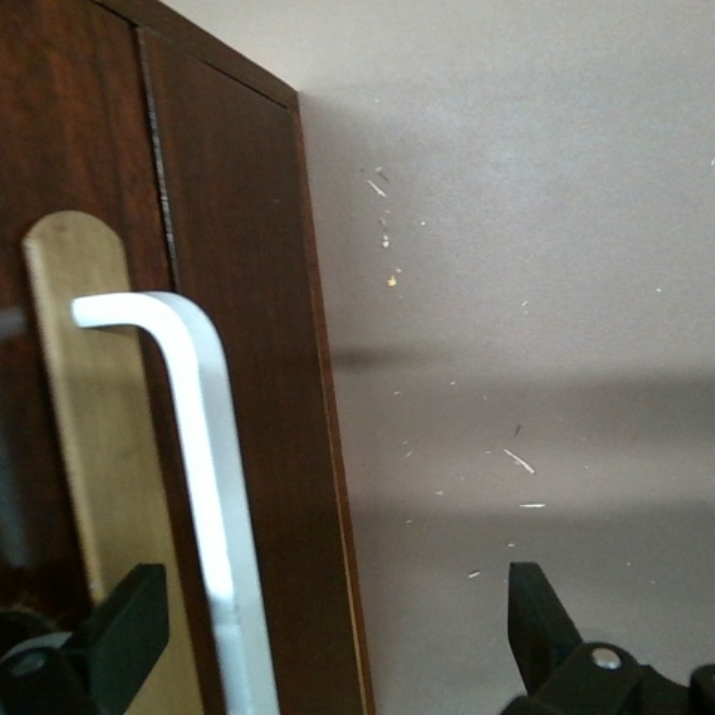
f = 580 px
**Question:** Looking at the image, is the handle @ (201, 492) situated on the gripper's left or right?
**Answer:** left

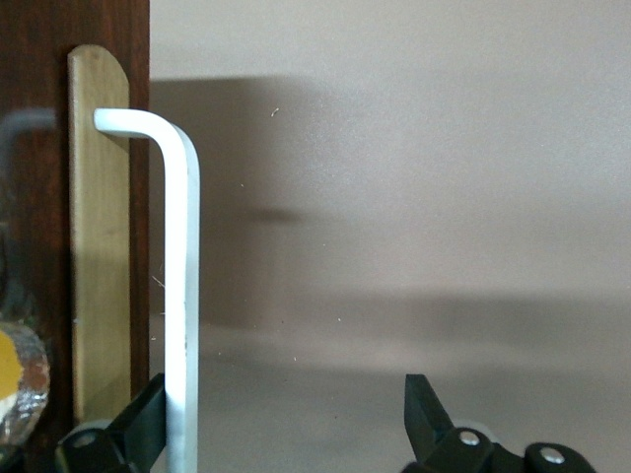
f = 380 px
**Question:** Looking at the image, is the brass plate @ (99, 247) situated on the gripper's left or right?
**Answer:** left

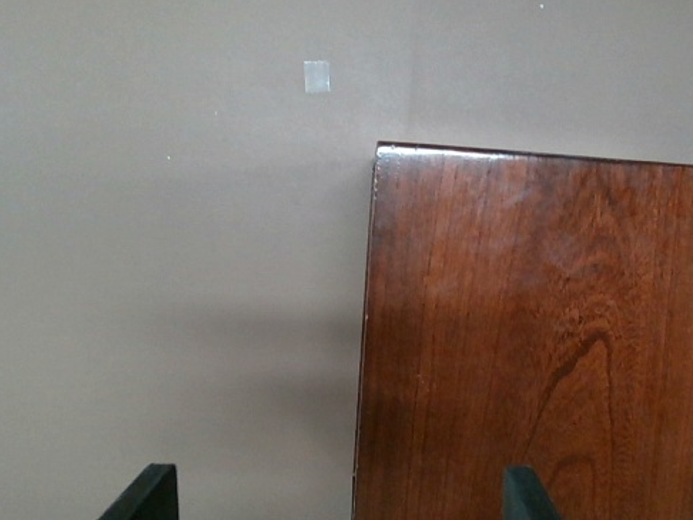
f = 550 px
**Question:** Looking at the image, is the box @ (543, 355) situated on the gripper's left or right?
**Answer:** right

